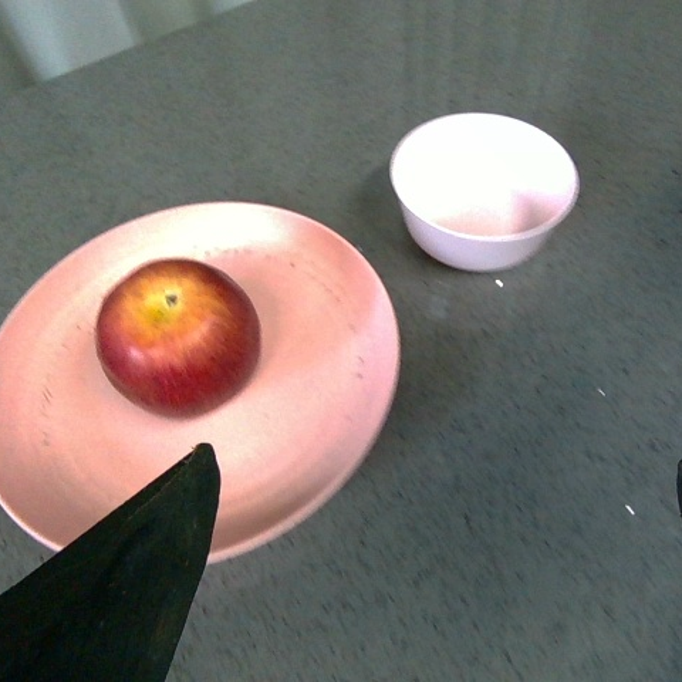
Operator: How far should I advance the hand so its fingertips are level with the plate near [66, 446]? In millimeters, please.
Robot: That'd be 155 millimeters.
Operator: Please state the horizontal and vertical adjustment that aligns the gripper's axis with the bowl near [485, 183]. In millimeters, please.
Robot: The alignment correction needed for the bowl near [485, 183] in the tool frame is 59 millimeters to the right and 31 millimeters down.
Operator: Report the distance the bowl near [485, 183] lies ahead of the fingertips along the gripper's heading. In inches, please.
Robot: Estimated 13.2 inches.
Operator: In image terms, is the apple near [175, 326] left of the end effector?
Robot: yep
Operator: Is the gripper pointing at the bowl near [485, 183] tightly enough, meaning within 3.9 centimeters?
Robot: nope
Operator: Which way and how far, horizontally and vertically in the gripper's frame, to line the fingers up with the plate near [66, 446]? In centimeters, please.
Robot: It's 18.0 centimeters to the left and 12.4 centimeters down.
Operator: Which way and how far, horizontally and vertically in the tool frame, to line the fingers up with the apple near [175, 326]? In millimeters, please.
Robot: In the gripper frame, pointing the fingers straight at the apple near [175, 326] calls for a shift of 107 millimeters to the left and 51 millimeters down.
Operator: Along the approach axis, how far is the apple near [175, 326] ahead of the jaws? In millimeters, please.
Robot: Around 152 millimeters forward.
